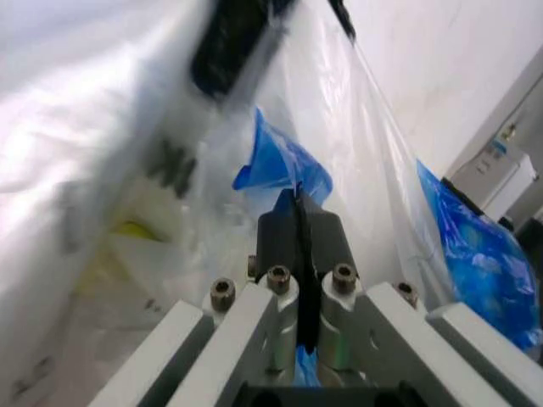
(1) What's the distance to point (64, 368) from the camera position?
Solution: Around 0.256 m.
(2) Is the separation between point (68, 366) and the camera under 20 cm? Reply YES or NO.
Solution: NO.
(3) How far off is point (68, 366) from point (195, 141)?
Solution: About 0.206 m, straight-line.
